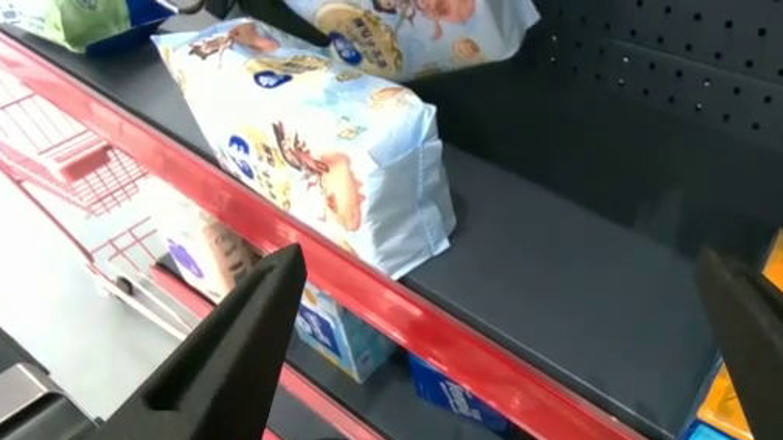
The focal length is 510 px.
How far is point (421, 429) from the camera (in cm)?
70.1
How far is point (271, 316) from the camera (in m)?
0.105
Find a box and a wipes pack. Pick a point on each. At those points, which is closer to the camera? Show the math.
Box: at (337, 333), depth: about 66.5 cm
Wipes pack: at (320, 132), depth: about 28.5 cm
Depths: 28.5 < 66.5
Closer: wipes pack
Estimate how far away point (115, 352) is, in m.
1.330
